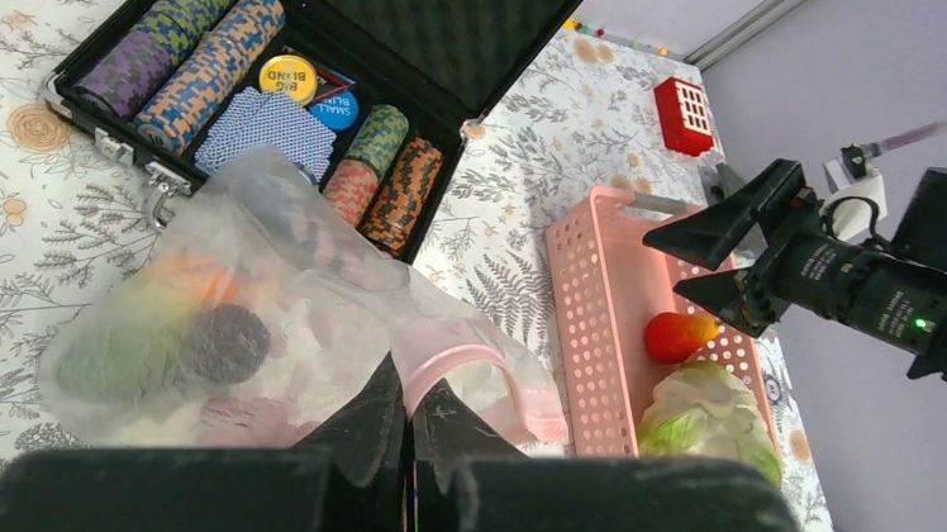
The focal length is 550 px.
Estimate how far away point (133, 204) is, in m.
0.41
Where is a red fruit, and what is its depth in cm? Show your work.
Pixel: (677, 332)
Endpoints: (681, 313), (681, 361)
Span in pixels = 361 - 313 = 48 px
Physical span ~ 5.2 cm
Distance = focal length * physical span / span in pixels = 550 * 5.2 / 48 = 59.6 cm
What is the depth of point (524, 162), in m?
0.62
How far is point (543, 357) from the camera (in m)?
0.55
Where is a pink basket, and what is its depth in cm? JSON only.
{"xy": [599, 256], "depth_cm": 51.8}
